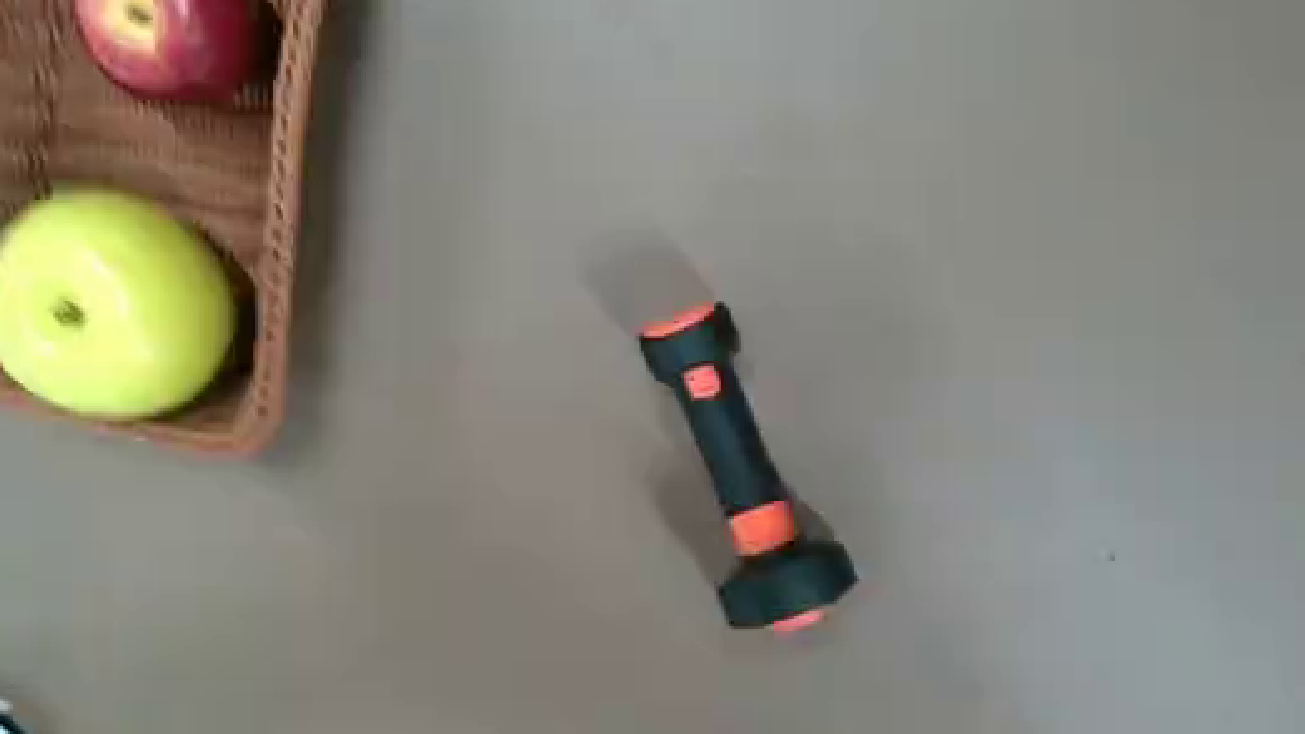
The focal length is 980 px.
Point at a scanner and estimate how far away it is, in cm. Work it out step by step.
Location: (735, 474)
Edges: (657, 320), (806, 624)
Span in the image = sqrt((806 - 657)^2 + (624 - 320)^2) = 339 px
Real span: about 16.9 cm
Depth = focal length * real span / span in the image = 980 * 16.9 / 339 = 48.9 cm
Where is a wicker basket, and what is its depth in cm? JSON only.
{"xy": [276, 186], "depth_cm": 46.9}
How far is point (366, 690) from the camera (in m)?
0.608
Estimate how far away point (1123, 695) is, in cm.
57.6
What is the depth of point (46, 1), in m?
0.499
